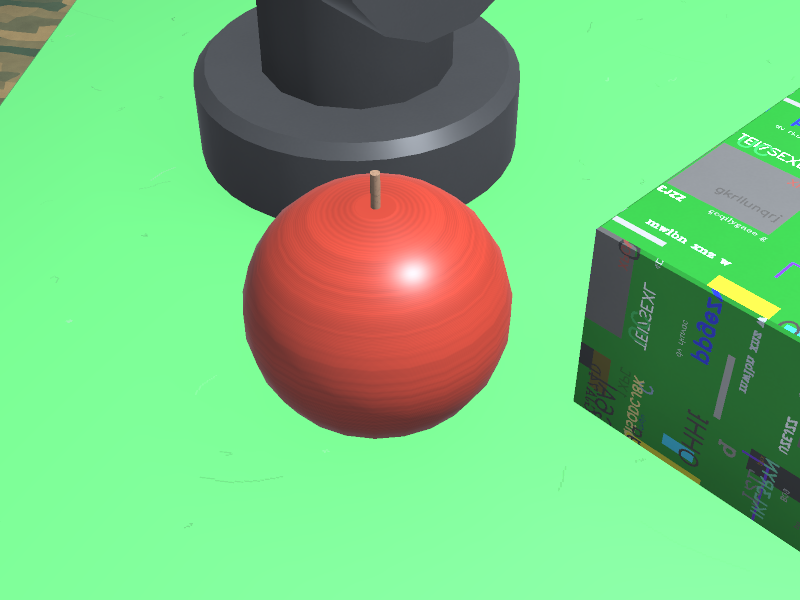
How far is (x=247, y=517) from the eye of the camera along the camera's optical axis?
30.9cm

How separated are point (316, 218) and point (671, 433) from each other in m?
0.11

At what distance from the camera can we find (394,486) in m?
0.32

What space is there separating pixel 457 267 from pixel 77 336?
0.13 meters

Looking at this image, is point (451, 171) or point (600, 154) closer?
point (451, 171)

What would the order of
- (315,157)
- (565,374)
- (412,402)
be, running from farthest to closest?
(315,157), (565,374), (412,402)

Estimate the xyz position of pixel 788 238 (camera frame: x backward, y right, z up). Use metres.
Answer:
(-0.293, 0.094, 0.015)

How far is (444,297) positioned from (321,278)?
0.03 metres

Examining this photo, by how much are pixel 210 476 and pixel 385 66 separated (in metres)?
0.14

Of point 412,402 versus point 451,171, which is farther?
point 451,171

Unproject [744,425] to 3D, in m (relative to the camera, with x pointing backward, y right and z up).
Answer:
(-0.292, 0.083, -0.030)

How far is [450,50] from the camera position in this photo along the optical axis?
0.40m

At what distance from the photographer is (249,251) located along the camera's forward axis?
1.276 ft

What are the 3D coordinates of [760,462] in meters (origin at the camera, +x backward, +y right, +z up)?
(-0.294, 0.088, -0.039)

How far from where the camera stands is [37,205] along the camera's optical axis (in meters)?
0.41

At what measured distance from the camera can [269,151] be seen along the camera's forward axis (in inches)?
14.88

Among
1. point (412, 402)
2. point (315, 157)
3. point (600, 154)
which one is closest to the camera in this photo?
point (412, 402)

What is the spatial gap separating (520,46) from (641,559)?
250mm

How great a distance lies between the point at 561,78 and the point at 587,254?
10.7cm

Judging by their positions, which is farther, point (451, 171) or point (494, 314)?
point (451, 171)

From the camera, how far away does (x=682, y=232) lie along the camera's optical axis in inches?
11.61

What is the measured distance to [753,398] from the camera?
0.29m

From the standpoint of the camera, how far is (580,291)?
0.37 metres
